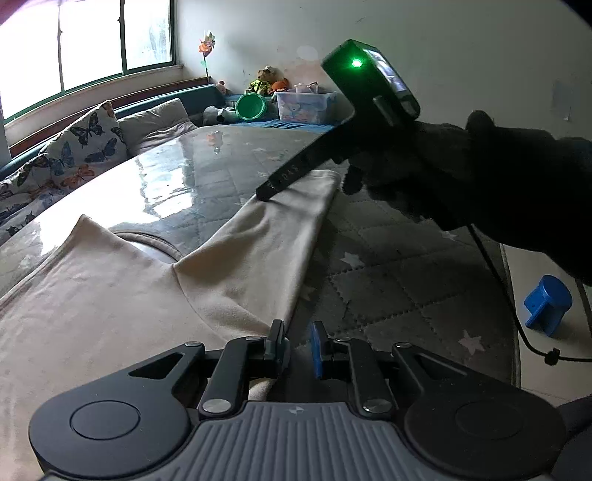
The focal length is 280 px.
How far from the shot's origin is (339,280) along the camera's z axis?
0.22m

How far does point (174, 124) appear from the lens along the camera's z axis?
176.3cm

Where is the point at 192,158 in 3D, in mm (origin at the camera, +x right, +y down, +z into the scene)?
(-197, -191, 461)

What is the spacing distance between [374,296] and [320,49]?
2.31 metres

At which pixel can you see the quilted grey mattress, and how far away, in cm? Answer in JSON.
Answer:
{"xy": [389, 282], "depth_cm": 22.2}

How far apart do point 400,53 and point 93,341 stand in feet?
7.41

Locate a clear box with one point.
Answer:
(305,107)

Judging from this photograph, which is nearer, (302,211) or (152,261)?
(152,261)

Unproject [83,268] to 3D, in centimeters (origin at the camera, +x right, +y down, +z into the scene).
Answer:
(-22.7, 0.7, 22.8)

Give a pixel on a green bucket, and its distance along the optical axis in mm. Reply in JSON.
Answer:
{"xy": [253, 106], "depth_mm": 2018}

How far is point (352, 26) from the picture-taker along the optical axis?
1502 millimetres

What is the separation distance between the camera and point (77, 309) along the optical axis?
18.7 centimetres

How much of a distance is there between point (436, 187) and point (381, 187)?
4.8cm

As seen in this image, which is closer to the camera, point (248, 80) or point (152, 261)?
point (152, 261)

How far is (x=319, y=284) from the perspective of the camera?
220 millimetres

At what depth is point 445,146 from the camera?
0.18 metres

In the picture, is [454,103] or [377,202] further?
[454,103]

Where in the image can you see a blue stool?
(547,305)

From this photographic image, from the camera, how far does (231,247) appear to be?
0.788 feet

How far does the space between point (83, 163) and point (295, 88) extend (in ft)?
5.24

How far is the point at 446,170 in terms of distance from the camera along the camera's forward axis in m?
0.19
